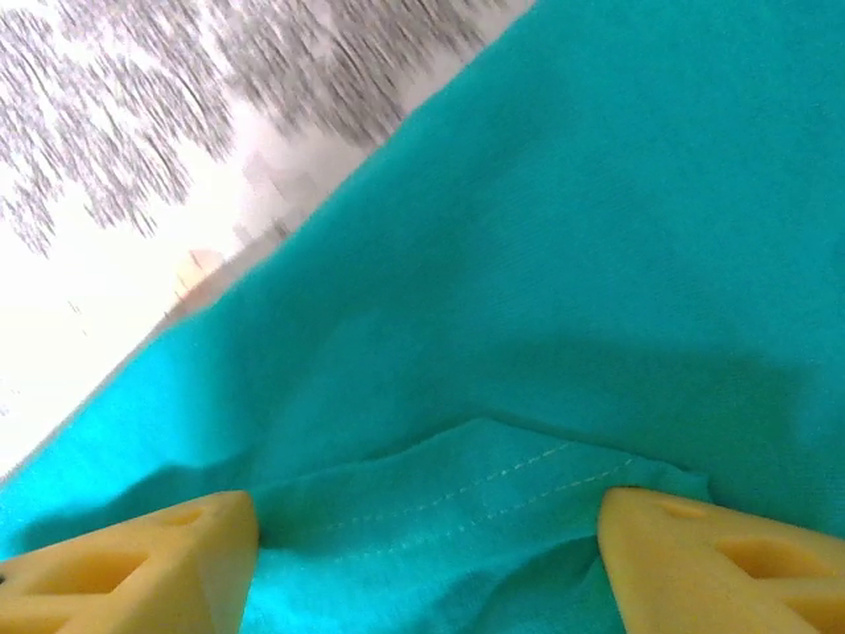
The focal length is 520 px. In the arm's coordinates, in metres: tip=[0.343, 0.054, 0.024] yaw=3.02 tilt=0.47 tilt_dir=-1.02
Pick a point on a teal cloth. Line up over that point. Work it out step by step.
Teal cloth: at (571, 293)
Spot straight below the gripper: (437, 506)
Gap right in the image ~ 0.023 m
Gap up in the image ~ 0.039 m
Image right, in the arm's axes = (cos(yaw), sin(yaw)) = (cos(3.02), sin(3.02)) = (-0.993, 0.121)
Image up, in the arm's axes = (-sin(yaw), cos(yaw)) = (-0.121, -0.993)
Move = gap right * image right + gap up * image up = 0.023 * (-0.993, 0.121) + 0.039 * (-0.121, -0.993) = (-0.028, -0.036) m
Target = tip + move = (0.343, 0.054) + (-0.028, -0.036) = (0.315, 0.018) m
Length of the move = sqrt((-0.028)**2 + (-0.036)**2) = 0.046 m
Lined up before moving (within 0.02 m)? 0.046 >= 0.02, so no
